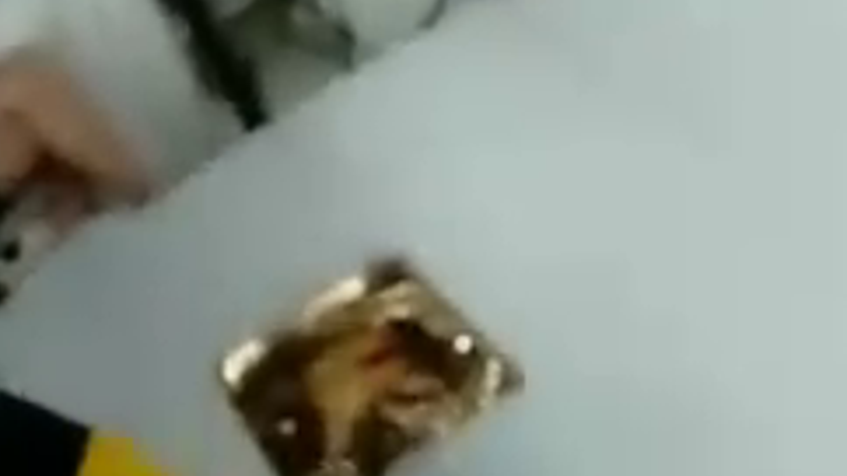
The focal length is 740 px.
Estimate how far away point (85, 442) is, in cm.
13.9
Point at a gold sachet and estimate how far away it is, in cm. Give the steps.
Position in the image: (362, 376)
Edges: (261, 448), (459, 316)
Span in pixels = √((459 − 261)² + (448 − 316)²) = 238 px
Actual span ≈ 6.1 cm
Depth = focal length × actual span / span in pixels = 740 × 6.1 / 238 = 19.0 cm
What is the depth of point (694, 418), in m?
0.152
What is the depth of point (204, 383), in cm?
20.5
